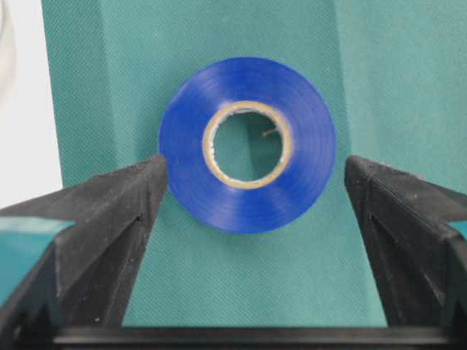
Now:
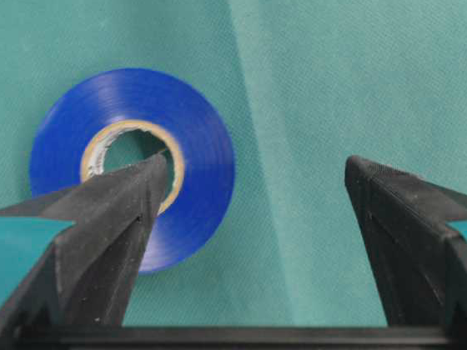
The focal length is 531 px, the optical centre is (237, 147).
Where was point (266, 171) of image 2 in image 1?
hidden
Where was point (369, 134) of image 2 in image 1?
[448, 136]
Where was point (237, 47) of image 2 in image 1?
[339, 51]
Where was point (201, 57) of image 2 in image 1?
[307, 56]
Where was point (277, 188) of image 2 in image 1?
hidden
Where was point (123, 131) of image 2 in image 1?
[238, 112]
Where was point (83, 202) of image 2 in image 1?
on the gripper
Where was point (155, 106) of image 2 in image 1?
[271, 91]
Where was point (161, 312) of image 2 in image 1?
[251, 274]
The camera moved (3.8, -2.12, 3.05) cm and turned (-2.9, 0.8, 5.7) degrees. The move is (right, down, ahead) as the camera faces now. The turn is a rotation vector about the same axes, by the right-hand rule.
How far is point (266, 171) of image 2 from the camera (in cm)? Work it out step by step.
Match in image 1: hidden, so can't triangulate
Depth: about 21.0 cm
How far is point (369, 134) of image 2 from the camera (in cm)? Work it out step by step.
Match in image 1: (448, 136)
Lens distortion: small
Without the rotation = (448, 136) rotated by (2.9, -0.8, -5.7) degrees = (437, 89)
Disparity in x = 437 - 369 = 68 px
Pixels from centre = 437 - 237 = 200 px
Depth = (focal length * move right - pixels from centre * move ahead) / disparity = (531 * 3.8 - 200 * 3.05) / 68 = (2017.8 - 610) / 68 = 1407.8 / 68 = 20.7 cm
